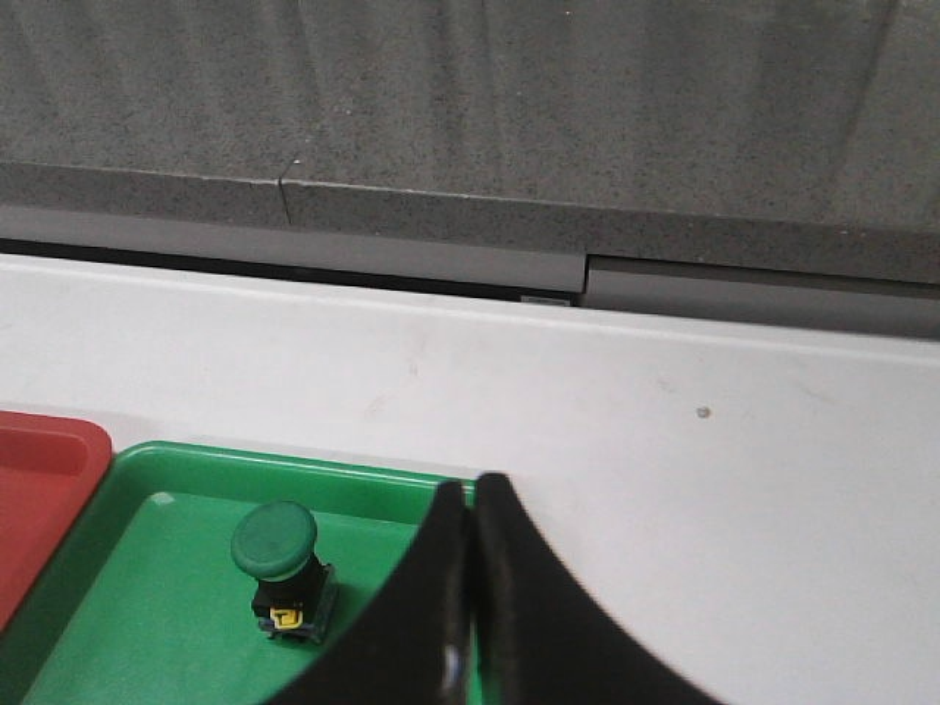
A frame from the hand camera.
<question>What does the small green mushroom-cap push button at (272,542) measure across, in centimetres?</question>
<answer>3.7cm</answer>
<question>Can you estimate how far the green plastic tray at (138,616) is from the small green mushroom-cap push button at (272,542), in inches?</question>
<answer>4.5in</answer>
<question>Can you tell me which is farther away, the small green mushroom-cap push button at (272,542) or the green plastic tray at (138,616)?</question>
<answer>The green plastic tray</answer>
